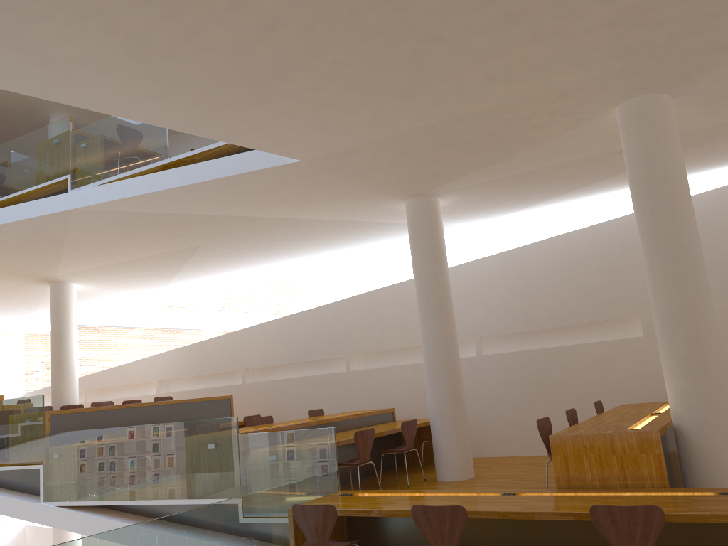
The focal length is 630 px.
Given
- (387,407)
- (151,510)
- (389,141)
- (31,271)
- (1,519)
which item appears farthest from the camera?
(1,519)

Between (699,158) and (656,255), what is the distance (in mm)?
2745

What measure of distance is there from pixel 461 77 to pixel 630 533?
3105mm

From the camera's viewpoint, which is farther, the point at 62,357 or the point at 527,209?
the point at 62,357

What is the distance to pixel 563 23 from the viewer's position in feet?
12.6

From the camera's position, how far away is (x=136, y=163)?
23.7 feet

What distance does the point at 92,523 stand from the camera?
6.82 m

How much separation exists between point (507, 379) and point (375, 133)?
4.51m

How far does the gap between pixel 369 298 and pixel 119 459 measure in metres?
4.43

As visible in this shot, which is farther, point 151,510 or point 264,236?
point 264,236

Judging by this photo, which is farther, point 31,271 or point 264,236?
point 31,271

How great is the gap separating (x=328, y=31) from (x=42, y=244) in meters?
6.94

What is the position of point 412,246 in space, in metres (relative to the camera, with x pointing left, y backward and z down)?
(-0.58, -7.49, -0.32)

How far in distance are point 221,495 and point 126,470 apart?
128cm

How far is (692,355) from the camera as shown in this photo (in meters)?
4.65

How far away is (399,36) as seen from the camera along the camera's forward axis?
3.85 metres

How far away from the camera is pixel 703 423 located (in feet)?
15.0

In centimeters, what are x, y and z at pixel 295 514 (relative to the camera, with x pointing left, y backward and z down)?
(49, -454, 174)

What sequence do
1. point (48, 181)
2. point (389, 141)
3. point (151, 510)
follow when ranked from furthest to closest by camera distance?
point (48, 181), point (151, 510), point (389, 141)

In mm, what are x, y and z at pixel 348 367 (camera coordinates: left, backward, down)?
(253, -9980, 1491)

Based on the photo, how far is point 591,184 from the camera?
24.7 ft

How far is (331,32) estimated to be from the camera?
3.73 metres

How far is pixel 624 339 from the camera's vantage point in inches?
311
